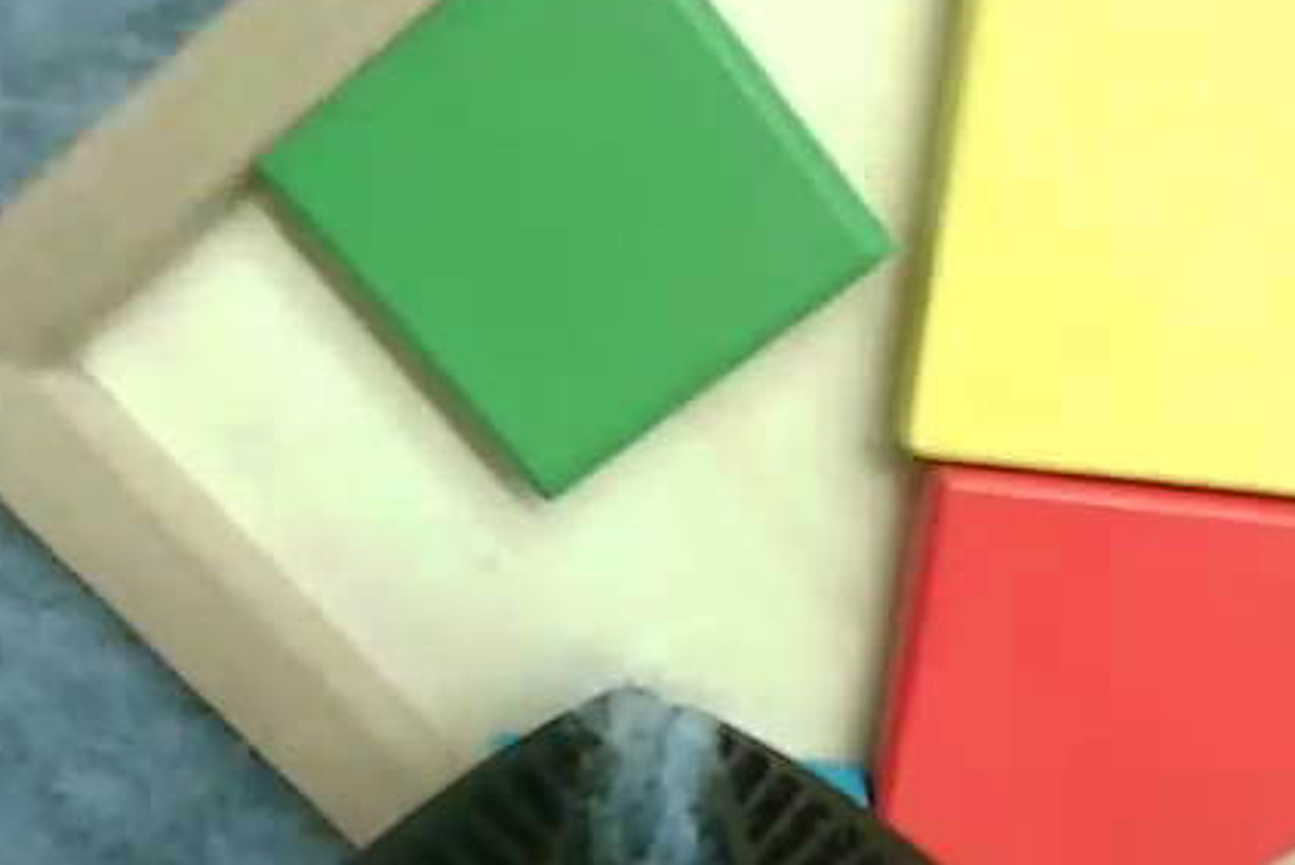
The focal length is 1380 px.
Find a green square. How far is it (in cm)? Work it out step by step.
Location: (576, 195)
Opposite edges: (430, 13), (709, 381)
Size in the image = sqrt((709 - 430)^2 + (381 - 13)^2) = 462 px
Actual size: about 3.4 cm
Depth = focal length * actual size / size in the image = 1380 * 3.4 / 462 = 10.2 cm
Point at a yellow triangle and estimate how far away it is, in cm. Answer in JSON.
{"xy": [1247, 257], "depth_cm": 10.7}
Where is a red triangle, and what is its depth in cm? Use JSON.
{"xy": [1158, 687], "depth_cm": 12.0}
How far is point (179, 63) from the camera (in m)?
0.104
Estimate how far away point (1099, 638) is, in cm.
11.8
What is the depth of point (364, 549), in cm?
12.5
